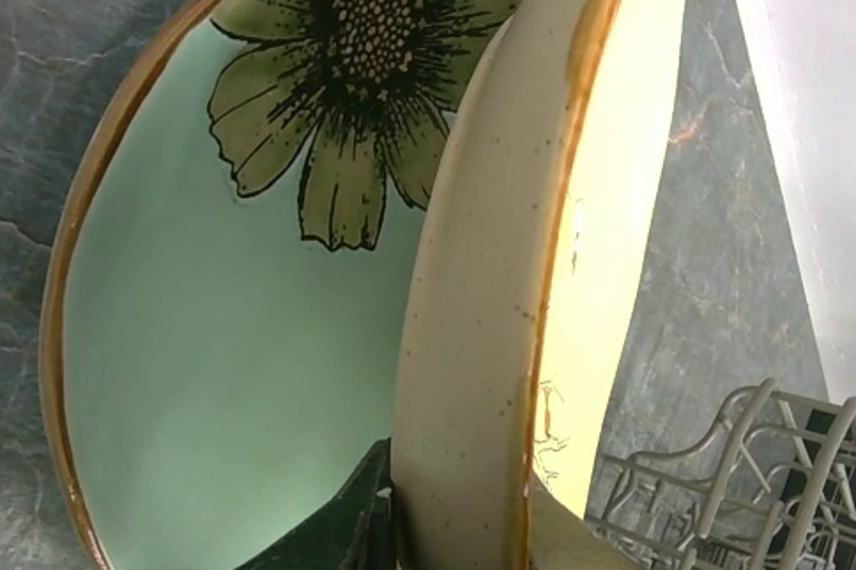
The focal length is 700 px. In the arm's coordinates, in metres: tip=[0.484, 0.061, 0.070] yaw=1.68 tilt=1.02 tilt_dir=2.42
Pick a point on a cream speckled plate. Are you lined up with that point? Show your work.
Cream speckled plate: pixel (481, 349)
Going straight down, the gripper lands at: (306, 410)
Offset right in the picture: about -0.033 m, ignoring height (the point only appears right of the landing spot because of the viewpoint)
Offset up in the picture: about 0.035 m
Picture right, in the arm's axes = (cos(yaw), sin(yaw)) = (cos(1.68), sin(1.68)) = (-0.109, 0.994)
Picture up, in the arm's axes = (-sin(yaw), cos(yaw)) = (-0.994, -0.109)
Move = offset right * picture right + offset up * picture up = -0.033 * (-0.109, 0.994) + 0.035 * (-0.994, -0.109) = (-0.031, -0.037) m
Goal = tip + move = (0.484, 0.061) + (-0.031, -0.037) = (0.453, 0.024) m
Length of the move = sqrt((-0.031)^2 + (-0.037)^2) = 0.048 m
Lined up (within 0.02 m)? 0.048 >= 0.02, so no
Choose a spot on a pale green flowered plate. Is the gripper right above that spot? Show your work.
Pale green flowered plate: pixel (216, 367)
Going straight down, the gripper lands at: (306, 410)
Offset right in the picture: about -0.026 m
Offset up in the picture: about 0.018 m
Picture right, in the arm's axes = (cos(yaw), sin(yaw)) = (cos(1.68), sin(1.68)) = (-0.109, 0.994)
Picture up, in the arm's axes = (-sin(yaw), cos(yaw)) = (-0.994, -0.109)
Move = offset right * picture right + offset up * picture up = -0.026 * (-0.109, 0.994) + 0.018 * (-0.994, -0.109) = (-0.015, -0.028) m
Goal = tip + move = (0.484, 0.061) + (-0.015, -0.028) = (0.469, 0.033) m
Length of the move = sqrt((-0.015)^2 + (-0.028)^2) = 0.032 m
Lined up (within 0.02 m)? 0.032 >= 0.02, so no
